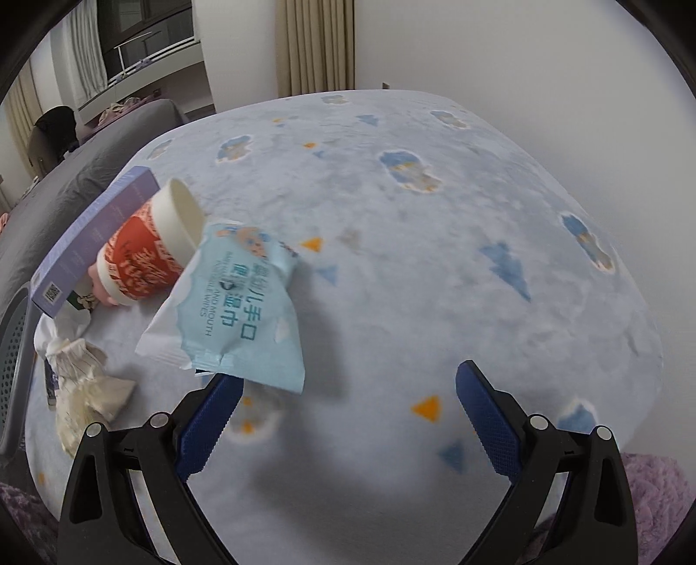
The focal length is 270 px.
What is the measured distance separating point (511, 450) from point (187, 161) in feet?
1.42

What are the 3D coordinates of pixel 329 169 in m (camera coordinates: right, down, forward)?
(-0.020, -0.129, 0.249)

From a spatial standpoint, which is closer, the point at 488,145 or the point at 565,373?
the point at 565,373

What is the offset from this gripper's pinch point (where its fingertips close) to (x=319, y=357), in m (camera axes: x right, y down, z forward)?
(-0.017, -0.003, 0.015)

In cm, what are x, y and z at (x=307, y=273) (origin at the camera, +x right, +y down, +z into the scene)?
(-2.8, -1.6, 17.7)

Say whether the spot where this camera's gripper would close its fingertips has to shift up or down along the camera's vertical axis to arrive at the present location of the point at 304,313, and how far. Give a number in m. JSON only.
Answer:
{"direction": "up", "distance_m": 0.026}

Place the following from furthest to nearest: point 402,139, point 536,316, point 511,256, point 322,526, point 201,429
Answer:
1. point 402,139
2. point 511,256
3. point 536,316
4. point 322,526
5. point 201,429

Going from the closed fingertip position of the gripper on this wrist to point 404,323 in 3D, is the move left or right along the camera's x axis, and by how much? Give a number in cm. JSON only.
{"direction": "right", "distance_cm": 3.1}

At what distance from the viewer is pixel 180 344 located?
0.09m

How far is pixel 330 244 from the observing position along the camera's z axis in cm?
19.0

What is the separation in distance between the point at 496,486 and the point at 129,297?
0.26m

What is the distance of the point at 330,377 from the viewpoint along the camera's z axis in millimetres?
138

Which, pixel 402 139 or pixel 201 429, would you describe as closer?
pixel 201 429

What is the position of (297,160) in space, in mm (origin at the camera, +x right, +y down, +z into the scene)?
(-57, -151, 264)

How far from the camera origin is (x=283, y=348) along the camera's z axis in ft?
0.35

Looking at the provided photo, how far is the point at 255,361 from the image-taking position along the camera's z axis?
0.324ft

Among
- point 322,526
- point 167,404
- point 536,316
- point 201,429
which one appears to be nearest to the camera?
point 201,429

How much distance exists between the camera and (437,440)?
4.63 inches

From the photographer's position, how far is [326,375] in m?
0.14

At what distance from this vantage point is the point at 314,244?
19.1 cm

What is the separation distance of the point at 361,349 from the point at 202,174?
28.1 cm

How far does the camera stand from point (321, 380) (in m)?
0.14

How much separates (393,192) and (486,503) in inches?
9.56

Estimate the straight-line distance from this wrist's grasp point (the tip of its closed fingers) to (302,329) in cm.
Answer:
4.2

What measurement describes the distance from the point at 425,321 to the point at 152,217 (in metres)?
0.18

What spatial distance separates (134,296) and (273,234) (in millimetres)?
117
